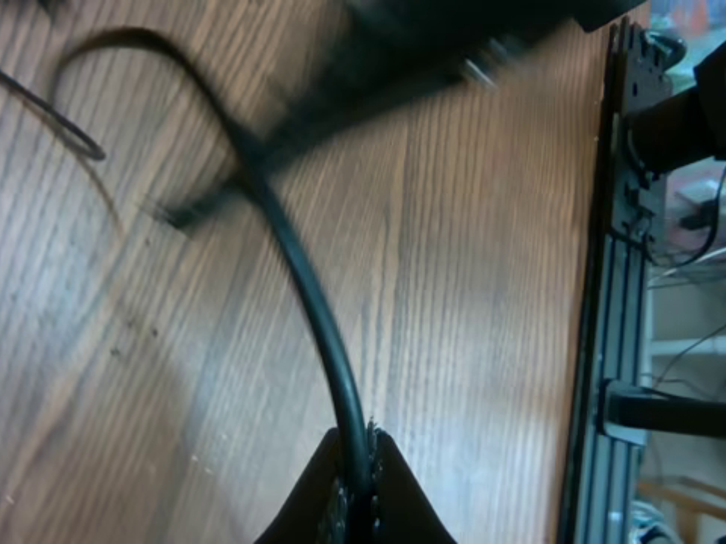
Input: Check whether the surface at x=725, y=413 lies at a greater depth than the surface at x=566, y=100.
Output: No
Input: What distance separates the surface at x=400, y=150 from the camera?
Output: 37.9 centimetres
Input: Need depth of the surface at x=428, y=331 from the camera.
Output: 36.4 centimetres
